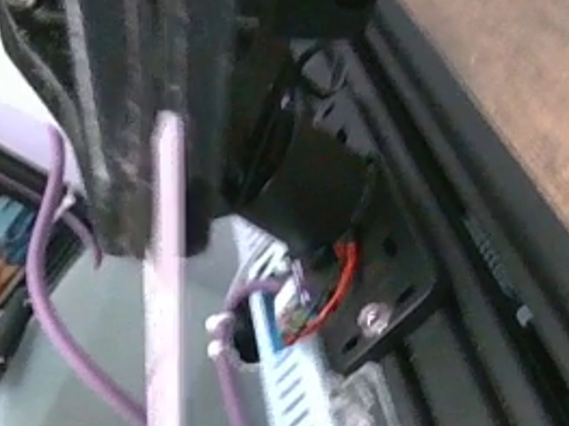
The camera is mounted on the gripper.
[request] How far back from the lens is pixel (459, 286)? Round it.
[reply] 37 cm or so.
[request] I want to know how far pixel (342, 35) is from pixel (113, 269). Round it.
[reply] Best guess: 56 cm.
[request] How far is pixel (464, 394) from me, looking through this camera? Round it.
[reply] 34 cm.
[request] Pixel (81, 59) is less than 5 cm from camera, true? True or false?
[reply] false
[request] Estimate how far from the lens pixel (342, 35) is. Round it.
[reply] Looks like 17 cm.
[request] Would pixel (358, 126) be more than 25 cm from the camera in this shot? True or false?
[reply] true
